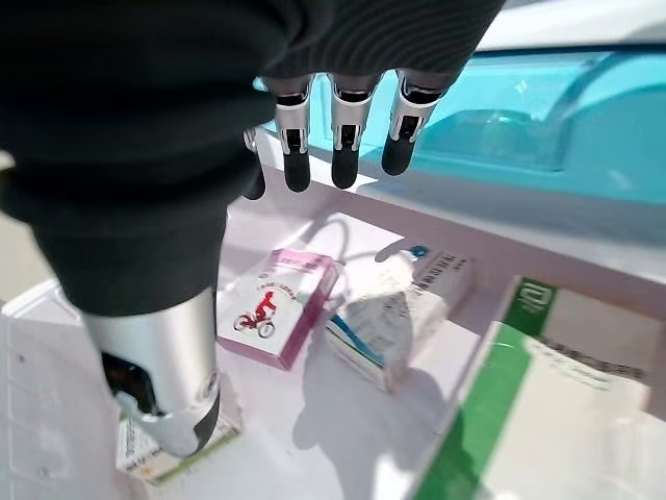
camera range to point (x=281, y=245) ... 0.38 metres
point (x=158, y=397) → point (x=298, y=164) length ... 0.11 metres
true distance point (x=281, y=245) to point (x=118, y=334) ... 0.32 metres
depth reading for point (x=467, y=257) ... 0.27 metres
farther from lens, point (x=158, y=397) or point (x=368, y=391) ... Point (x=368, y=391)
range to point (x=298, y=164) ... 0.15 metres
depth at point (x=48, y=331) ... 0.26 metres
